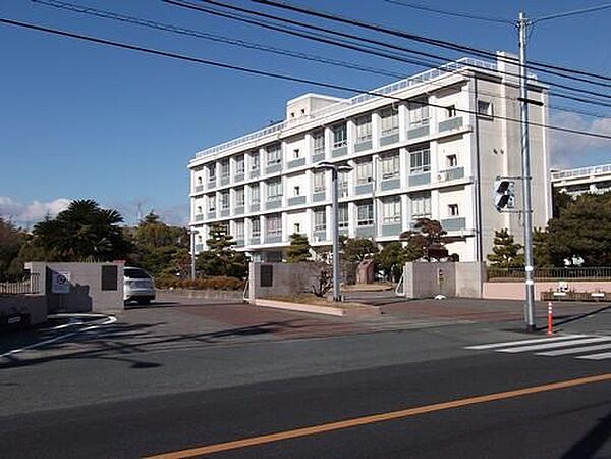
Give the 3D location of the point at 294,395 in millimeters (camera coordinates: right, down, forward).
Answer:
(-151, 2338, 10578)

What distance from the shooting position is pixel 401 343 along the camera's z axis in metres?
18.0

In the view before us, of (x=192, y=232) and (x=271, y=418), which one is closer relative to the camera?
(x=271, y=418)

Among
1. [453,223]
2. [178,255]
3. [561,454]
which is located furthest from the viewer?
[178,255]

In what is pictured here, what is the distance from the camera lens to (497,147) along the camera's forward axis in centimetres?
5462

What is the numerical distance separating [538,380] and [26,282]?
770 inches

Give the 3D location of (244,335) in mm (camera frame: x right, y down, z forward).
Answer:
(-1665, 2897, 20578)

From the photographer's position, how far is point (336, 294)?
29562 mm

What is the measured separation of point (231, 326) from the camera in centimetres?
2281

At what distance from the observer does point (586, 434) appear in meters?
7.82

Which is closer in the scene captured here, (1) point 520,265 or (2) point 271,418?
(2) point 271,418

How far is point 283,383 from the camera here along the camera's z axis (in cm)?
1184

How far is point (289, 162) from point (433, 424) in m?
65.8

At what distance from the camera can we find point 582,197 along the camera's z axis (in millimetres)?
52312

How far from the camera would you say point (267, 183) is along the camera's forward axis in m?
78.1

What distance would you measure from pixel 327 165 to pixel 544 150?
31862 millimetres

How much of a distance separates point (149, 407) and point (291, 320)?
15466 millimetres

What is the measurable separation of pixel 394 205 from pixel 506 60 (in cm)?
4175

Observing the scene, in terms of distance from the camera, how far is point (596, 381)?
11.4 meters

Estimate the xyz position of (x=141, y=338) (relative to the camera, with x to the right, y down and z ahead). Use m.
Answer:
(-4.29, 2.83, 19.52)

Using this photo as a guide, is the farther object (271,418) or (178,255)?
(178,255)

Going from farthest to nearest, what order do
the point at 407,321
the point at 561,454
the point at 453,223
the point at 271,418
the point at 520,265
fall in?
the point at 453,223
the point at 520,265
the point at 407,321
the point at 271,418
the point at 561,454

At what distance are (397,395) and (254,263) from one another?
78.9 ft
